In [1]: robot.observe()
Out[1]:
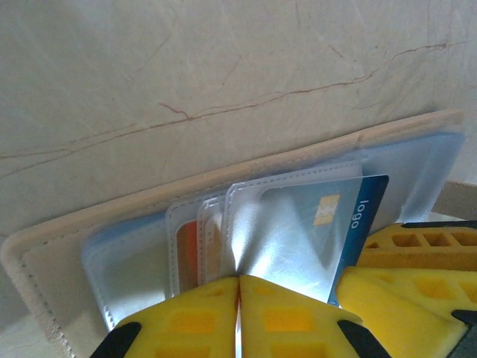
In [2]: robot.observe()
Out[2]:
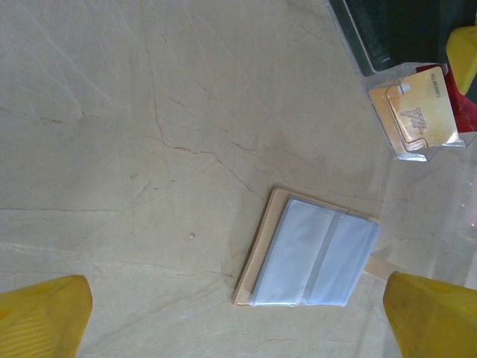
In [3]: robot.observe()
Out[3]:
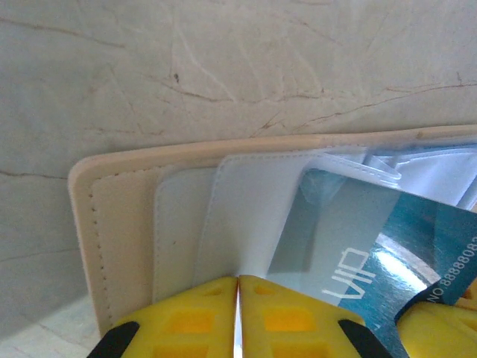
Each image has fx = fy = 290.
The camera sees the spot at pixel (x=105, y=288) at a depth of 2.6 in.
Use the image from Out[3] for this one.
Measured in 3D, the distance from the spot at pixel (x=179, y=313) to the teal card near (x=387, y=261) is 2.5 in.
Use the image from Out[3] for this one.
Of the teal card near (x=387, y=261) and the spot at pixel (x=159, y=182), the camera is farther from the teal card near (x=387, y=261).
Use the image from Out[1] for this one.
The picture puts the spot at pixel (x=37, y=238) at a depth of 2.5 in.
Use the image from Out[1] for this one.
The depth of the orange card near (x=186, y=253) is 3.3 in.
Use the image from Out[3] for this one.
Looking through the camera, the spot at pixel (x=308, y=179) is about 3.3 in away.
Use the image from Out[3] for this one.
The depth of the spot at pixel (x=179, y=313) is 2.7 in.
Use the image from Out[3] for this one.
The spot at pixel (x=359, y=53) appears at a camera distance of 2.8 in.
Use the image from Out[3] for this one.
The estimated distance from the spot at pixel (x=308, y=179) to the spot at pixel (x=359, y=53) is 1.4 in.
